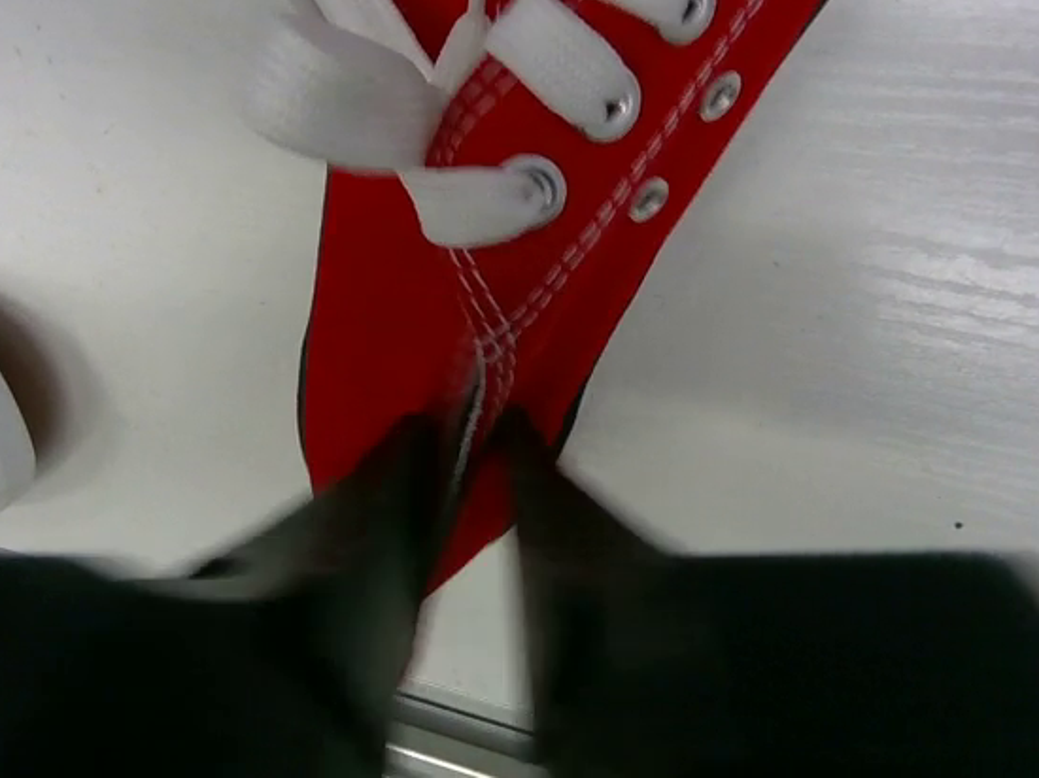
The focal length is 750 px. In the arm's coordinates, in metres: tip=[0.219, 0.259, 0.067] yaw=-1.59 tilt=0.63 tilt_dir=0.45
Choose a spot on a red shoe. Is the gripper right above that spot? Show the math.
Red shoe: at (569, 121)
Going straight down, the gripper lands at: (521, 358)
Offset right in the image ≈ 0.028 m
Offset up in the image ≈ 0.061 m
Image right, in the arm's axes = (cos(yaw), sin(yaw)) = (cos(-1.59), sin(-1.59)) = (-0.019, -1.000)
Image up, in the arm's axes = (-sin(yaw), cos(yaw)) = (1.000, -0.019)
Move = offset right × image right + offset up × image up = 0.028 × (-0.019, -1.000) + 0.061 × (1.000, -0.019) = (0.060, -0.029) m
New position = tip + move = (0.219, 0.259) + (0.060, -0.029) = (0.279, 0.230) m
Distance to move = √(0.060² + (-0.029)²) = 0.067 m
Lined up (within 0.02 m)? 0.067 ≥ 0.02, so no
